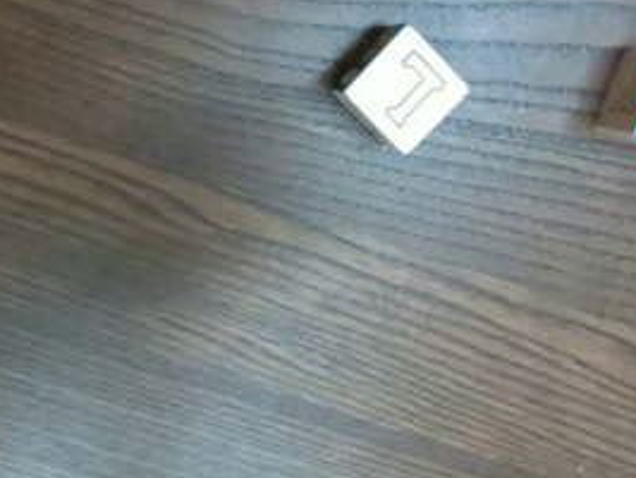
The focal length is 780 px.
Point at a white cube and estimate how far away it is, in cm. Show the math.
Position in the image: (402, 89)
Edge pixels: (365, 52), (436, 123)
Span in the image = sqrt((436 - 365)^2 + (123 - 52)^2) = 100 px
Physical span ≈ 3.3 cm
Depth = focal length * physical span / span in the image = 780 * 3.3 / 100 = 25.7 cm
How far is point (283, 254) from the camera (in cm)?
30.3
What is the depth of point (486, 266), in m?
0.304
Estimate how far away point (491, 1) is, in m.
0.271
